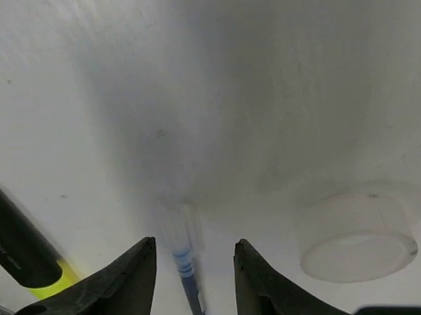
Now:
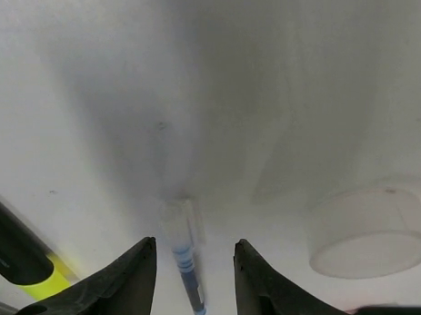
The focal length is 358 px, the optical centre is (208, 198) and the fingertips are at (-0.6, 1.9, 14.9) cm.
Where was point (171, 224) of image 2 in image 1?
[171, 227]
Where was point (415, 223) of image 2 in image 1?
[396, 226]
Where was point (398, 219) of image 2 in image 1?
[381, 222]
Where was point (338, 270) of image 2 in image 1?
[327, 273]
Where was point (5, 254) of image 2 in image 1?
[17, 256]
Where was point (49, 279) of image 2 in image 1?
[57, 282]
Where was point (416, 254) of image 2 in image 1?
[399, 257]
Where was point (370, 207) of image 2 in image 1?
[355, 210]
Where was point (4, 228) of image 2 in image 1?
[18, 230]
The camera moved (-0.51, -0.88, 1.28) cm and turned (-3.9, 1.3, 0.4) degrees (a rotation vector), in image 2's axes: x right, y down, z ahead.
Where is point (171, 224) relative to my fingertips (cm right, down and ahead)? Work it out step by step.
Same point in image 1: (171, 227)
Lens distortion: small
Without the rotation = (171, 227) rotated by (3.9, -1.3, -0.4) degrees = (163, 203)
Parallax in y = 203 - 224 = -21 px
Pixels from centre = 203 - 198 = 5 px
Depth = (focal length × move down - pixels from centre × move ahead) / parallax = (358 × (-0.88) - 5 × 1.28) / (-21) = (-315.04 - 6.4) / (-21) = -321.44 / (-21) = 15.3 cm
Right of the camera = (x - centre x) × depth / focal length = (171 - 208) × 15.3 / 358 = -1.6 cm
Down from the camera = (y - centre y) × depth / focal length = (224 - 198) × 15.3 / 358 = 1.1 cm
From the fingertips = (right, down, depth) - fingertips = (-1.6, 1.1, 15.3) - (-0.6, 1.9, 14.9) = (-1.0, -0.8, 0.4) cm
Between the fingers? maybe
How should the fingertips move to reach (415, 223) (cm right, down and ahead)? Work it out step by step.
Same point in image 1: (396, 226)
Lens distortion: small
Without the rotation = (396, 226) rotated by (3.9, -1.3, -0.4) degrees = (385, 200)
Parallax in x = 385 - 415 = -30 px
Pixels from centre = 385 - 208 = 177 px
Depth = (focal length × move right - pixels from centre × move ahead) / parallax = (358 × (-0.51) - 177 × 1.28) / (-30) = (-182.58 - 226.56) / (-30) = -409.14 / (-30) = 13.6 cm
Right of the camera = (x - centre x) × depth / focal length = (415 - 208) × 13.6 / 358 = 7.9 cm
Down from the camera = (y - centre y) × depth / focal length = (223 - 198) × 13.6 / 358 = 0.9 cm
From the fingertips = (right, down, depth) - fingertips = (7.9, 0.9, 13.6) - (-0.6, 1.9, 14.9) = (8.5, -1.0, -1.3) cm
Between the fingers? no
